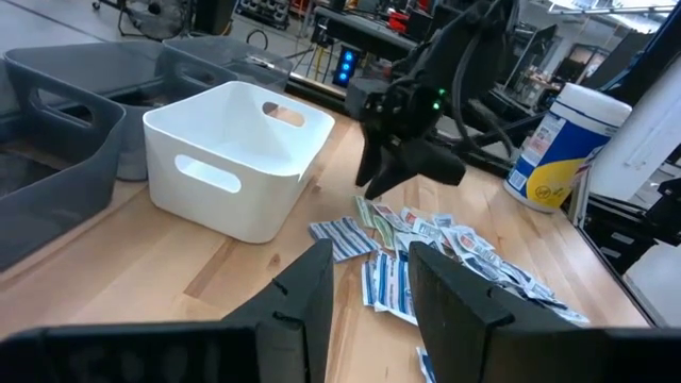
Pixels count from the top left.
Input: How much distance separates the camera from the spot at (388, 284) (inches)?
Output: 12.9 in
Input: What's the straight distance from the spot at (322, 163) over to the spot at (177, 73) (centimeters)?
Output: 25.4 cm
